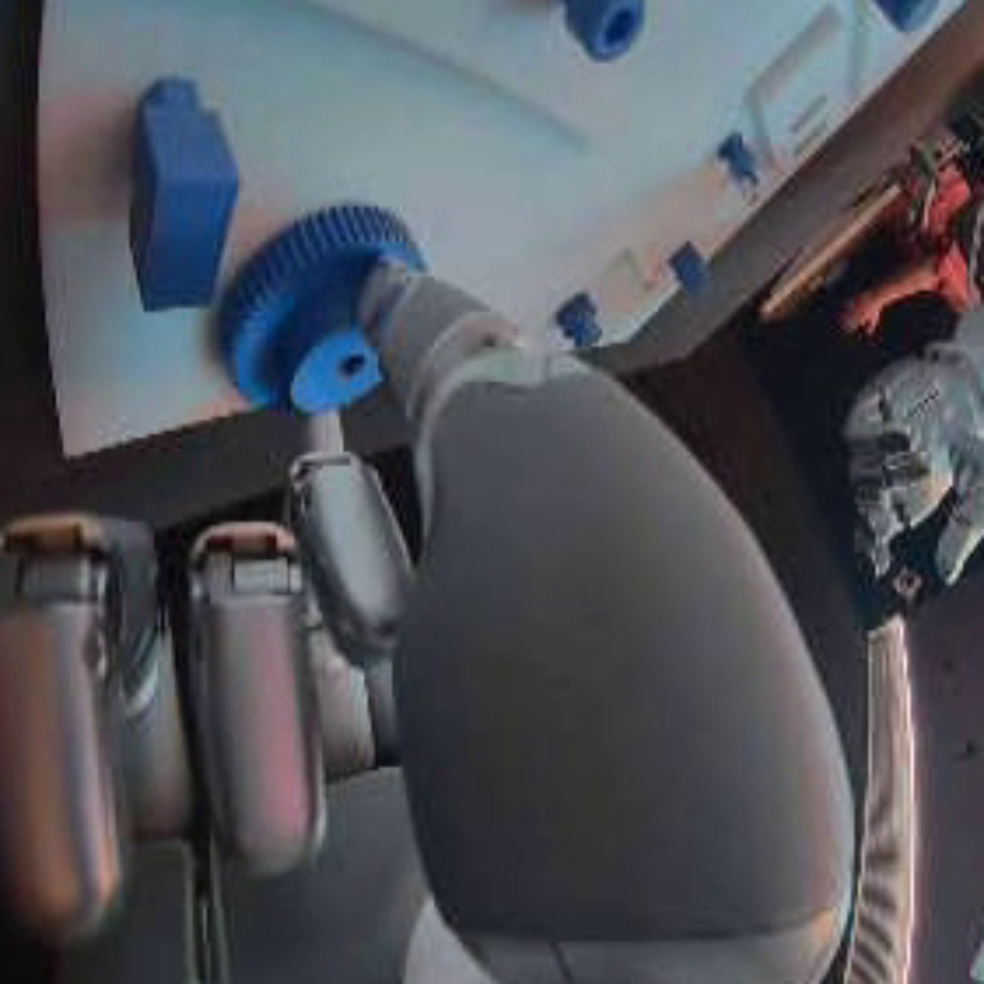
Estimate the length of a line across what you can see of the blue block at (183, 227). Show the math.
True size ≈ 3.1 cm
Endpoints: (183, 82), (183, 306)
Size in the image = 306 − 82 = 224 px
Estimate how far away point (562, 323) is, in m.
0.248
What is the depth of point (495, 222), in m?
0.148
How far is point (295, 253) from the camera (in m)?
0.103
